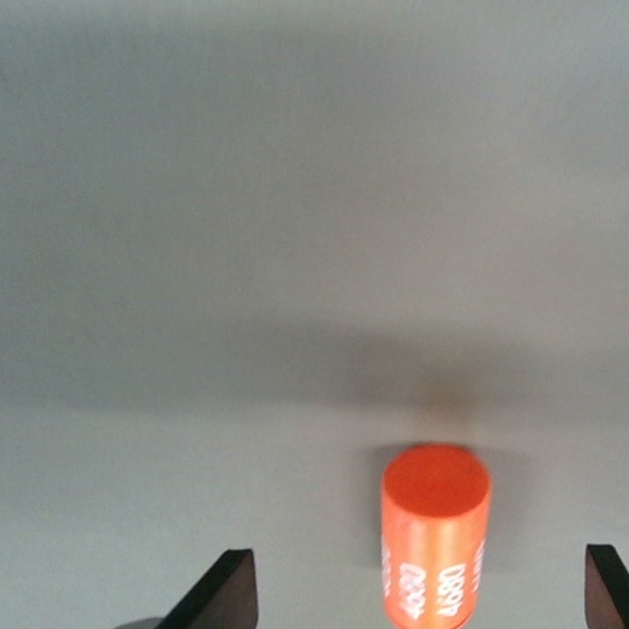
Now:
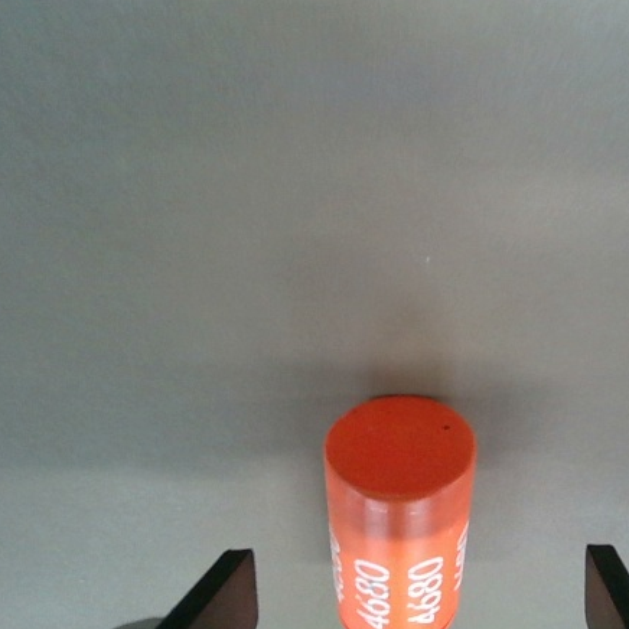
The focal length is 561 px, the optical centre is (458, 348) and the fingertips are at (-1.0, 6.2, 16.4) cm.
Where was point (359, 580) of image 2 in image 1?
[403, 580]
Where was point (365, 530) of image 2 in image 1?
[409, 542]
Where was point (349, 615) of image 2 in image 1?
[393, 606]
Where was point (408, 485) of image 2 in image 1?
[441, 510]
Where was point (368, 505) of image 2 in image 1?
[412, 524]
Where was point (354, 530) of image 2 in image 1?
[401, 542]
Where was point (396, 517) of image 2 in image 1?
[432, 534]
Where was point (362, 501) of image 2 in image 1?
[408, 521]
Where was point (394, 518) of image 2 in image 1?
[431, 535]
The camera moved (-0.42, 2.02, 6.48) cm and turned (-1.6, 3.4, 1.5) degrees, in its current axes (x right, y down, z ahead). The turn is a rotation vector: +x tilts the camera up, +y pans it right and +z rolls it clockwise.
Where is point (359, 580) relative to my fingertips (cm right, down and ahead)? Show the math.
Match in image 1: (403, 580)
Lens distortion: small
Without the rotation = (403, 580) rotated by (1.6, -3.4, -1.5) degrees = (376, 565)
Parallax in x = 376 - 359 = 17 px
Pixels from centre = 376 - 458 = -82 px
Depth = (focal length × move right - pixels from centre × move ahead) / parallax = (561 × (-0.42) - (-82) × 6.48) / 17 = (-235.62 - (-531.36)) / 17 = 295.74 / 17 = 17.4 cm
Right of the camera = (x - centre x) × depth / focal length = (359 - 458) × 17.4 / 561 = -3.1 cm
Down from the camera = (y - centre y) × depth / focal length = (580 - 348) × 17.4 / 561 = 7.2 cm
From the fingertips = (right, down, depth) - fingertips = (-3.1, 7.2, 17.4) - (-1.0, 6.2, 16.4) = (-2.1, 1.0, 1.0) cm
Between the fingers? maybe
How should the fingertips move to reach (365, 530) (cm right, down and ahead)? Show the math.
Match in image 1: (409, 542)
Lens distortion: small
Without the rotation = (409, 542) rotated by (1.6, -3.4, -1.5) degrees = (381, 527)
Parallax in x = 381 - 365 = 16 px
Pixels from centre = 381 - 458 = -77 px
Depth = (focal length × move right - pixels from centre × move ahead) / parallax = (561 × (-0.42) - (-77) × 6.48) / 16 = (-235.62 - (-498.96)) / 16 = 263.34 / 16 = 16.5 cm
Right of the camera = (x - centre x) × depth / focal length = (365 - 458) × 16.5 / 561 = -2.7 cm
Down from the camera = (y - centre y) × depth / focal length = (530 - 348) × 16.5 / 561 = 5.4 cm
From the fingertips = (right, down, depth) - fingertips = (-2.7, 5.4, 16.5) - (-1.0, 6.2, 16.4) = (-1.7, -0.8, 0.1) cm
Between the fingers? yes
